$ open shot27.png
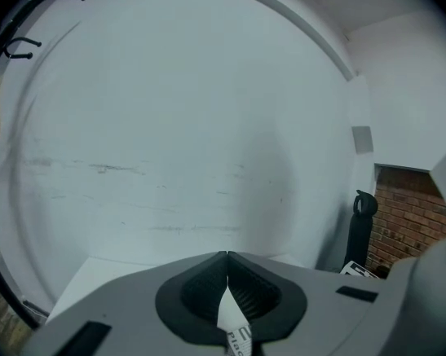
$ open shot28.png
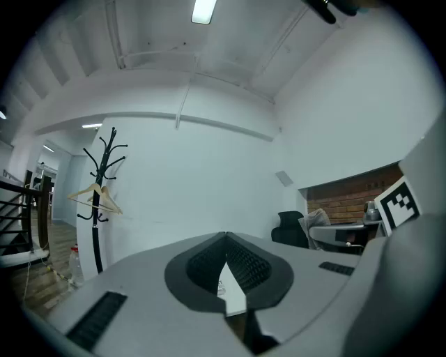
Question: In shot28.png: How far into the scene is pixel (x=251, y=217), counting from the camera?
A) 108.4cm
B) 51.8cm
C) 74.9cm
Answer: A) 108.4cm

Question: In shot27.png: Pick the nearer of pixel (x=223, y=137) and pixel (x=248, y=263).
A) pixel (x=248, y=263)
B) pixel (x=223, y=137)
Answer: A) pixel (x=248, y=263)

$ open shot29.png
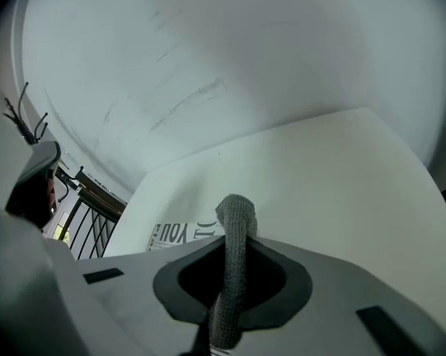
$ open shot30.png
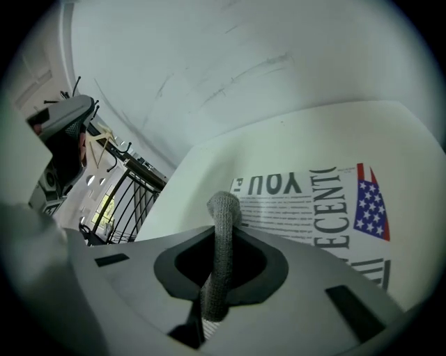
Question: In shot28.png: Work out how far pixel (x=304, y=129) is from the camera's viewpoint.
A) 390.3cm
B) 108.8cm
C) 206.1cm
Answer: B) 108.8cm

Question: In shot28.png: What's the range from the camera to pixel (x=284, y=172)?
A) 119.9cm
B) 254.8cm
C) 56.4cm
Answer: A) 119.9cm

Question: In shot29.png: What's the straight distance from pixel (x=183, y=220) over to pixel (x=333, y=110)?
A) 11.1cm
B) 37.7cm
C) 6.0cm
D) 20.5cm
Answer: B) 37.7cm

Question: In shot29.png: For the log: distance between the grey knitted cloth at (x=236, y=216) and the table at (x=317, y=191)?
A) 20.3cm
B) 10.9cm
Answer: B) 10.9cm

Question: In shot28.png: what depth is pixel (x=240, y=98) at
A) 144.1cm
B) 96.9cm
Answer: A) 144.1cm

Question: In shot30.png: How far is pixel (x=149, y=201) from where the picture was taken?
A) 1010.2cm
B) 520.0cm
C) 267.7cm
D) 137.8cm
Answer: C) 267.7cm

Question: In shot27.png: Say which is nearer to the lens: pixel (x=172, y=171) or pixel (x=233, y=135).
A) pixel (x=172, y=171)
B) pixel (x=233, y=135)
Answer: A) pixel (x=172, y=171)

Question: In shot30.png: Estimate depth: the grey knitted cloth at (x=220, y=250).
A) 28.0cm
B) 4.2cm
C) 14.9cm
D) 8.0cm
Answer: D) 8.0cm

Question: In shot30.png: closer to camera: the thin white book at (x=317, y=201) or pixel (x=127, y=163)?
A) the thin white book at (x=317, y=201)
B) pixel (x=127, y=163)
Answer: A) the thin white book at (x=317, y=201)

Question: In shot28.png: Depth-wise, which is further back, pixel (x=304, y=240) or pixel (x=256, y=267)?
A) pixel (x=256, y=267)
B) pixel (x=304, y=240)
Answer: B) pixel (x=304, y=240)

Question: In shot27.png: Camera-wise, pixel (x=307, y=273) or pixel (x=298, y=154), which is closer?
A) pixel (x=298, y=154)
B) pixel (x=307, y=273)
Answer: B) pixel (x=307, y=273)

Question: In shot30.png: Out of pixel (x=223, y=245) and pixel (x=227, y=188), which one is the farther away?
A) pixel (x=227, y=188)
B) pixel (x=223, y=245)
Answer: A) pixel (x=227, y=188)

